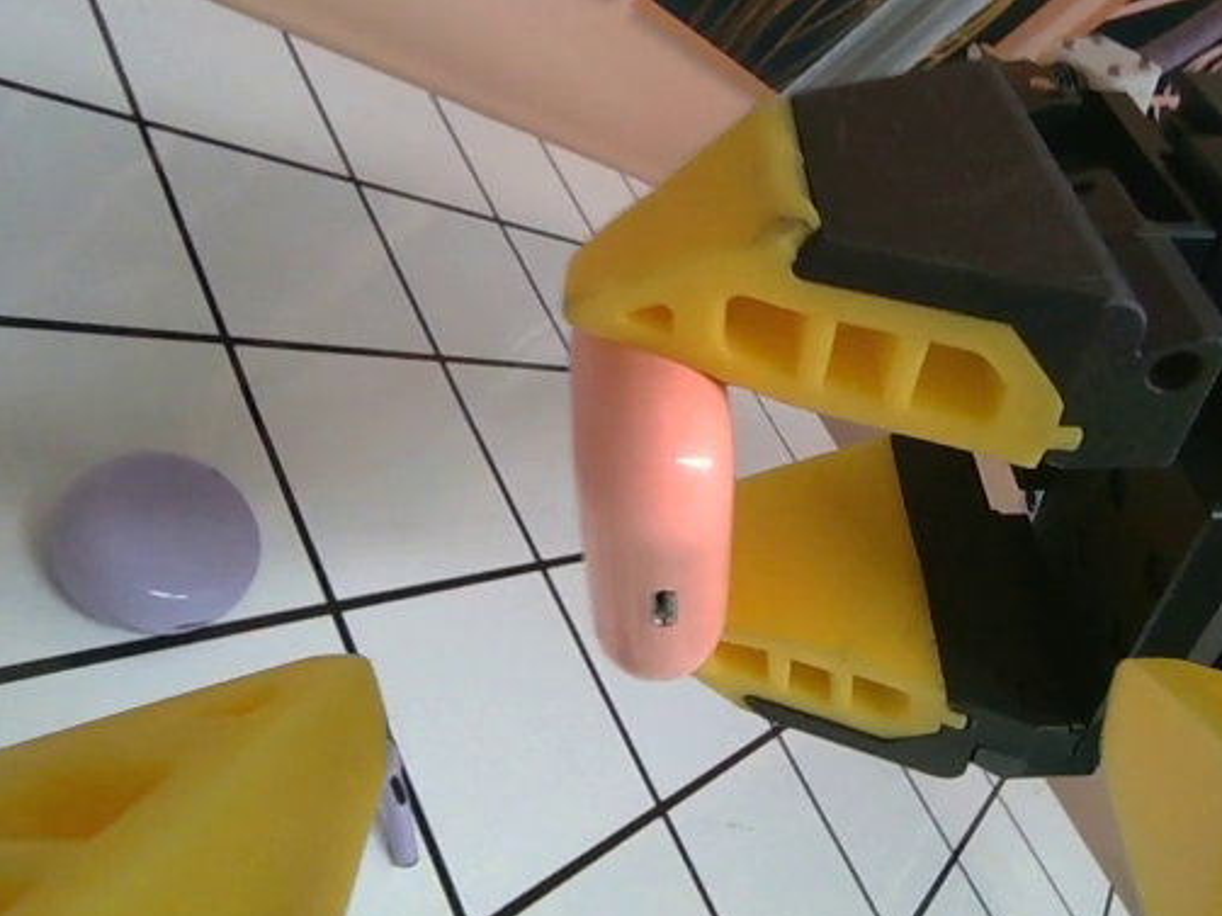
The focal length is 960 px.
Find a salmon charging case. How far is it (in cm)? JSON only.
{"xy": [652, 419], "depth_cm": 11.9}
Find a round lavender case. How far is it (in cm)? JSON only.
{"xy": [156, 535], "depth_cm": 23.8}
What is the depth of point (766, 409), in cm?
67.1
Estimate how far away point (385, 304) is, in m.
0.402
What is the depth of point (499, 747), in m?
0.306
